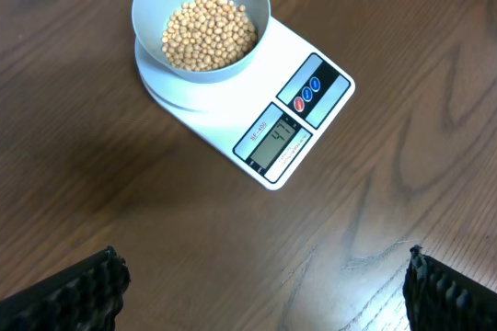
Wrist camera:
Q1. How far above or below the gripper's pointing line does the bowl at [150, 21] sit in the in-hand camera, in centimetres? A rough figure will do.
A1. up 7 cm

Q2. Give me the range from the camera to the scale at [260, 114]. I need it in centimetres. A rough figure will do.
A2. 31 cm

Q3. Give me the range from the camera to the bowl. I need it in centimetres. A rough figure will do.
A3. 27 cm

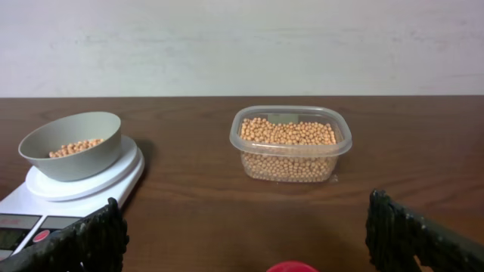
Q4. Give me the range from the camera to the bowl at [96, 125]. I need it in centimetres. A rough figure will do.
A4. 37 cm

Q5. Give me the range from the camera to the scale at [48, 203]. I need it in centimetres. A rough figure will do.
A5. 30 cm

